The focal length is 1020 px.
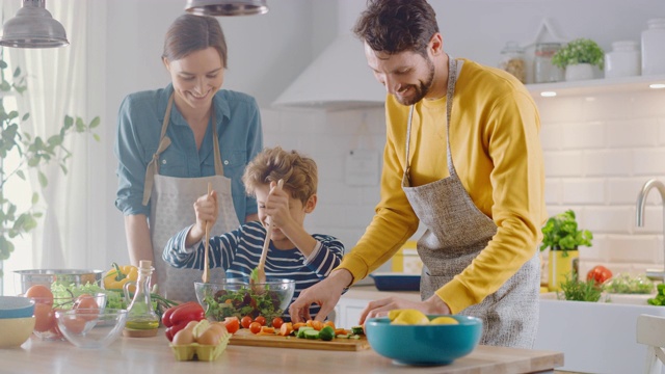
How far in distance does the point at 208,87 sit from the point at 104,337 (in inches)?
52.7

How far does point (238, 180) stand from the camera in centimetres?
346

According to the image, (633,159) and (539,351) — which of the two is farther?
(633,159)

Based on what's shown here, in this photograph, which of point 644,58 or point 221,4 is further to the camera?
point 644,58

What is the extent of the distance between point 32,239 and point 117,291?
179 cm

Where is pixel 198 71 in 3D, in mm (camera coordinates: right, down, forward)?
(-437, -379, 3342)

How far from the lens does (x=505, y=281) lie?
248cm

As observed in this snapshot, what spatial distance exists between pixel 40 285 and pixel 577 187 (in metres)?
2.58

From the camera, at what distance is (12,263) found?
4.35m

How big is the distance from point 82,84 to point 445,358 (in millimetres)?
3010

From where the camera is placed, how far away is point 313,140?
5402 mm

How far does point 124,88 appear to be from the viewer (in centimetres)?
464

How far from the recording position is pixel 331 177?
540cm

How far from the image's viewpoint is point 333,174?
5.40 meters

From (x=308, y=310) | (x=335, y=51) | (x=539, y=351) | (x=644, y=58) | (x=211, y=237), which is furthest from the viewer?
(x=335, y=51)

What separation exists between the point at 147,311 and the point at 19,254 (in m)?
2.07

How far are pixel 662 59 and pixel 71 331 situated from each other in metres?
2.63

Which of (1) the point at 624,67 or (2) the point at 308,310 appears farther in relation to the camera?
(1) the point at 624,67

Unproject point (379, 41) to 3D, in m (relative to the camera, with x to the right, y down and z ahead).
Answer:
(0.12, -0.36, 2.49)

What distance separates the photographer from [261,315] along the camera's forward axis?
8.13 ft

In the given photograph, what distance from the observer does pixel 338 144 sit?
5.38m

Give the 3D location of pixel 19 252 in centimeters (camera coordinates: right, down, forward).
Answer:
(-134, 28, 437)

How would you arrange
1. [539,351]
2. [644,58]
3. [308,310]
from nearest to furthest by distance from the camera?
[539,351] < [308,310] < [644,58]
